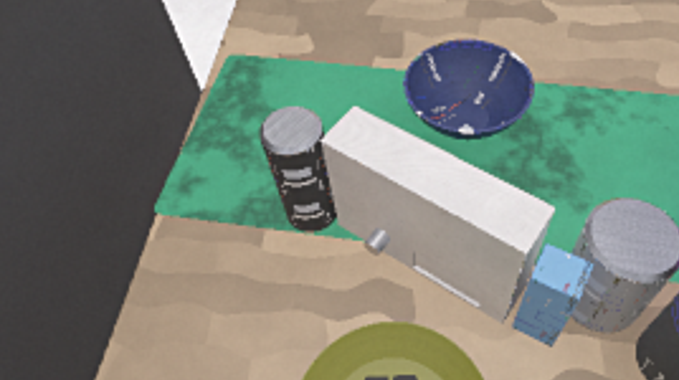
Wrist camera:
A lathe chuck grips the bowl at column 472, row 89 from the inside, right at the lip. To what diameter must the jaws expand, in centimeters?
13.0 cm.
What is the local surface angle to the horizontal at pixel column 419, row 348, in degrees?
36 deg.
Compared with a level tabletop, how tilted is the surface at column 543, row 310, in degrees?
90 deg.
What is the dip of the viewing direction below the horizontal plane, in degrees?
55 deg.
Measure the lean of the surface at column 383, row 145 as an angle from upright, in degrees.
90 deg.
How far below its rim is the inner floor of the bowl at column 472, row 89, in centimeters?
5.3 cm.
